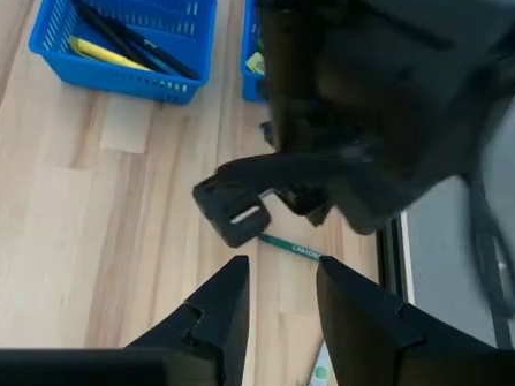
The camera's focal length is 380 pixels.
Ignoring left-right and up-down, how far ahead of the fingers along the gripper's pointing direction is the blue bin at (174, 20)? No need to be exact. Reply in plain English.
In the gripper's forward direction, the gap from the tips to the blue bin at (174, 20) measures 0.35 meters.
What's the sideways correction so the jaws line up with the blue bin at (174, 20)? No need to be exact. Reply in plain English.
The lateral move that lines the hand up with the blue bin at (174, 20) is 0.09 meters to the left.
